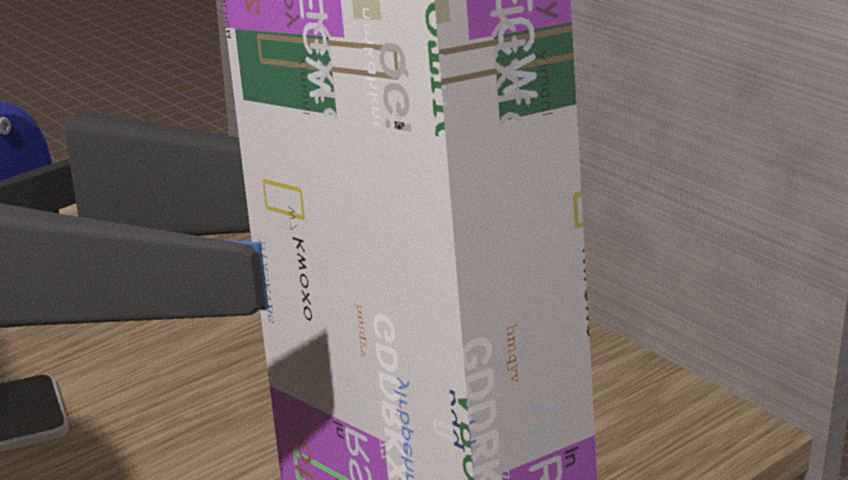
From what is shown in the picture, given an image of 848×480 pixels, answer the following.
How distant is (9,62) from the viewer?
321.6cm

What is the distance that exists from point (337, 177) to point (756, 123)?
550mm

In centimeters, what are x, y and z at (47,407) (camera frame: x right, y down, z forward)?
(-24.3, 10.8, 88.6)

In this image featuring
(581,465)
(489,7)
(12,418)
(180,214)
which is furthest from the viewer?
(12,418)

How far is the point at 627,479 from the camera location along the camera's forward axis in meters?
0.82

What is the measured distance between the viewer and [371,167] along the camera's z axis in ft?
0.97

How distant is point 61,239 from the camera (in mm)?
312

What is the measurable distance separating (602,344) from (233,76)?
651 mm

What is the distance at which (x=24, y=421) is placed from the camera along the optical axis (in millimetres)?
873

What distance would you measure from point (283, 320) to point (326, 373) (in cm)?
2.1

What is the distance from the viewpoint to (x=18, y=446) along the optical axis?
0.86 metres

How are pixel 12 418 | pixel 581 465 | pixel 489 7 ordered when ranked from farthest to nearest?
pixel 12 418 > pixel 581 465 > pixel 489 7

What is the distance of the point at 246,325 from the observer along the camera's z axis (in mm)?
987

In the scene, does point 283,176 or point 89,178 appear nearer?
point 283,176

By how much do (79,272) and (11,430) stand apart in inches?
23.30

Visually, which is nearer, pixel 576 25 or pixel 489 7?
pixel 489 7

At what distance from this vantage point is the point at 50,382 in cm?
91.2

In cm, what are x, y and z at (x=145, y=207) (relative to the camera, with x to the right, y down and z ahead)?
(-8.2, -1.0, 40.5)

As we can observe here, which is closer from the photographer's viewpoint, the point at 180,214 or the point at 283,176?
the point at 283,176

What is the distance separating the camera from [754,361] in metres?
0.87

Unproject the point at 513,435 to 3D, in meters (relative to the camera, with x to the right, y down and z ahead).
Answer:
(0.019, 0.042, 0.295)

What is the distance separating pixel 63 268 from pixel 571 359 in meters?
0.12

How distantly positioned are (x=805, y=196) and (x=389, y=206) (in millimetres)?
557
